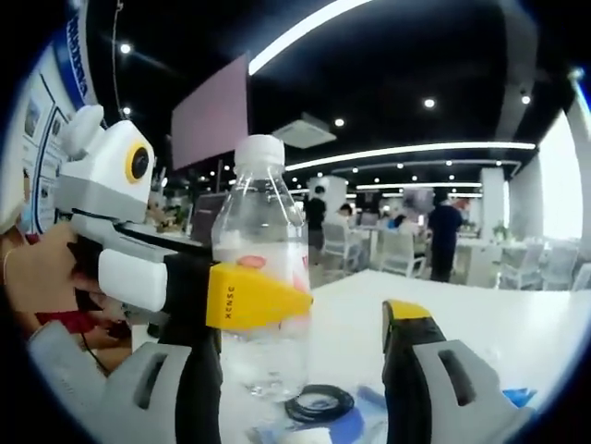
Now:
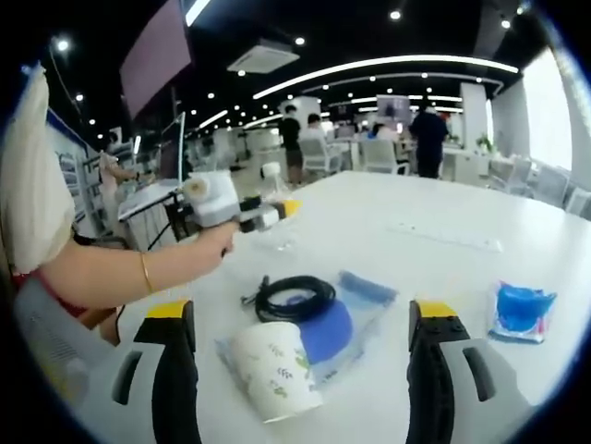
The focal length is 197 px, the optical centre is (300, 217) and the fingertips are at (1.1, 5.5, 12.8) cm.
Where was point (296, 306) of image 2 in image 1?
[321, 409]
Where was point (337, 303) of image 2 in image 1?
[354, 409]
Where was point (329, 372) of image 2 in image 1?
out of view
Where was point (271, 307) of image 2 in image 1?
[300, 409]
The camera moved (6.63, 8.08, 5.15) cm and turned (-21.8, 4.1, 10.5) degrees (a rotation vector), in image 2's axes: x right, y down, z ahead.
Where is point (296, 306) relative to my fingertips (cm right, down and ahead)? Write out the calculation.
Match in image 1: (321, 409)
Lens distortion: too large to triangulate
Depth by eye ≈ 22.4 cm
Right of the camera ≈ -0.4 cm
Down from the camera ≈ 10.9 cm
Offset = (right, down, depth) − fingertips = (-0.4, 10.9, 22.4) − (1.1, 5.5, 12.8) = (-1.5, 5.4, 9.6) cm
If I closed now, would that point be between the fingertips? no
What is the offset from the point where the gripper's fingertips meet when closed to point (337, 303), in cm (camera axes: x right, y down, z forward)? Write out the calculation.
Match in image 1: (354, 409)
Lens distortion: too large to triangulate
Depth by eye ≈ 23.8 cm
Right of the camera ≈ 4.9 cm
Down from the camera ≈ 11.3 cm
Offset = (right, down, depth) − fingertips = (4.9, 11.3, 23.8) − (1.1, 5.5, 12.8) = (3.8, 5.8, 11.0) cm
If I closed now, would that point be between the fingertips? no
